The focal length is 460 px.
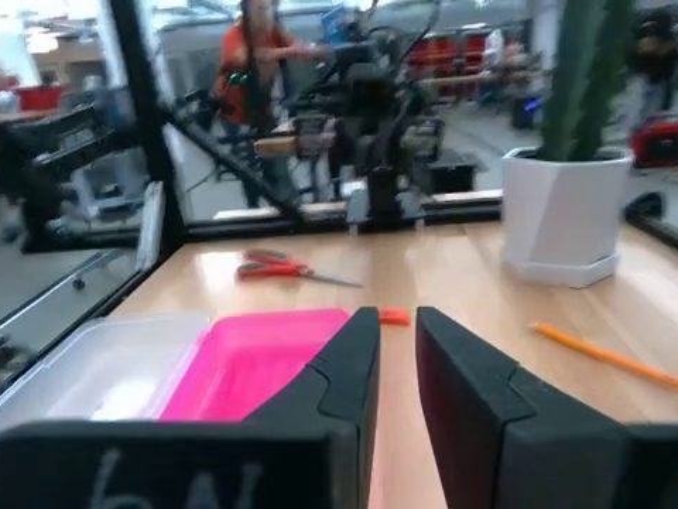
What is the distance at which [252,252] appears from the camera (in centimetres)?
70.4

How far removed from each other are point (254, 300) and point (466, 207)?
42.1 cm

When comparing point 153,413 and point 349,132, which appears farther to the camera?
point 349,132

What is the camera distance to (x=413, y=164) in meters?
0.60

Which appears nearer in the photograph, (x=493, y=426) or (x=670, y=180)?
(x=493, y=426)

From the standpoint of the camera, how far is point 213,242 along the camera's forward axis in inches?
31.33

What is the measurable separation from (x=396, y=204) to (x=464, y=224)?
0.391 ft

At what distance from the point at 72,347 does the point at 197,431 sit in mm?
515

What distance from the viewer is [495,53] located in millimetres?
4217

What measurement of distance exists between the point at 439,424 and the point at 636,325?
1.420ft

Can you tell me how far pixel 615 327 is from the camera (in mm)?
426

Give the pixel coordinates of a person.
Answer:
(242, 64)

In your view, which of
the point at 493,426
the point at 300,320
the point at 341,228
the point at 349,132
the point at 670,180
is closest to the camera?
the point at 493,426

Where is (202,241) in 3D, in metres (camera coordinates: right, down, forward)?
(-0.237, -0.023, 0.807)

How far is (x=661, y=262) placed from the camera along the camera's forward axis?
54.5 centimetres

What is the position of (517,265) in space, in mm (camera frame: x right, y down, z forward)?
(214, 13, 540)

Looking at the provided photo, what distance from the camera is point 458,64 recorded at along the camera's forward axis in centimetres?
432.4

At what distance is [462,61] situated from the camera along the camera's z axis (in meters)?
4.31
